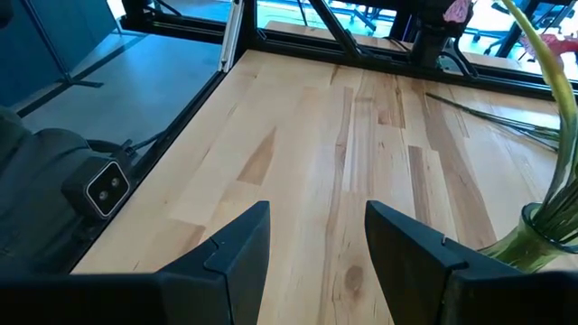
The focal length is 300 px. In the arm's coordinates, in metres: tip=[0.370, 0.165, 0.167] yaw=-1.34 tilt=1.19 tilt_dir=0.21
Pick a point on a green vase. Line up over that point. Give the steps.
Green vase: pixel (551, 236)
Going straight down, the gripper lands: below the image
Offset right in the image ≈ 0.149 m
Offset up in the image ≈ 0.034 m
Image right, in the arm's axes = (cos(yaw), sin(yaw)) = (cos(-1.34), sin(-1.34)) = (0.229, -0.973)
Image up, in the arm's axes = (-sin(yaw), cos(yaw)) = (0.973, 0.229)
Move = offset right × image right + offset up × image up = 0.149 × (0.229, -0.973) + 0.034 × (0.973, 0.229) = (0.067, -0.137) m
Goal = tip + move = (0.370, 0.165) + (0.067, -0.137) = (0.437, 0.028) m
Length of the move = √(0.067² + (-0.137)²) = 0.153 m
Lined up before moving (within 0.02 m)? 0.153 ≥ 0.02, so no
